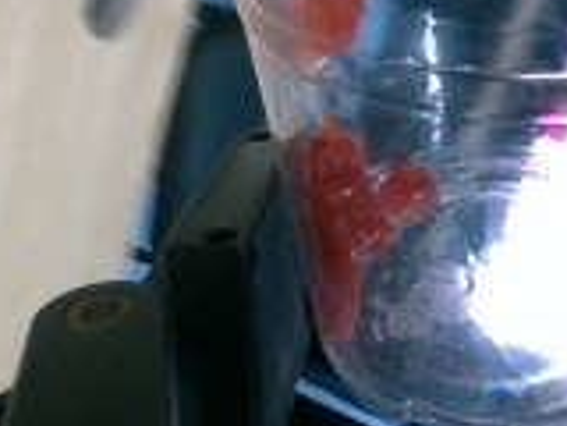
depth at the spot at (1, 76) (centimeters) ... 37.4
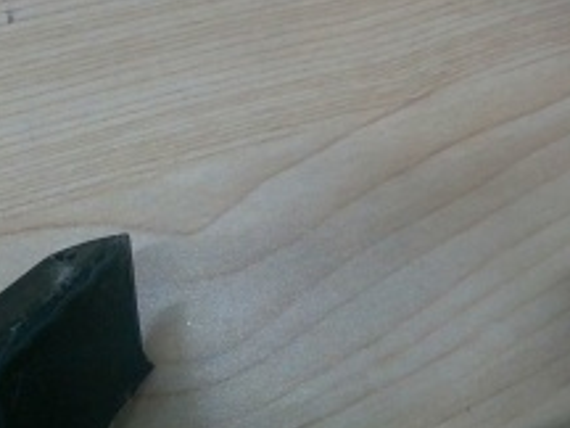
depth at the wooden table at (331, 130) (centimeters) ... 12.1
